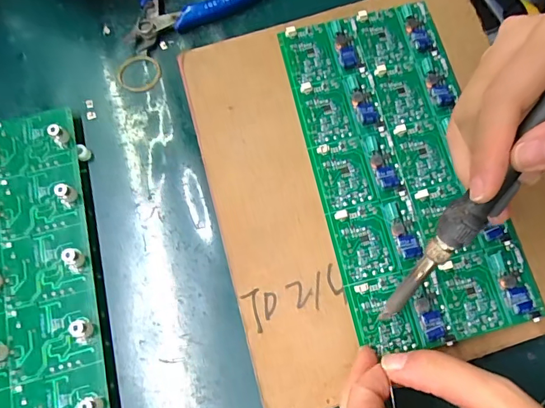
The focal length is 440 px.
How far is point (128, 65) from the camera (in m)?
0.328
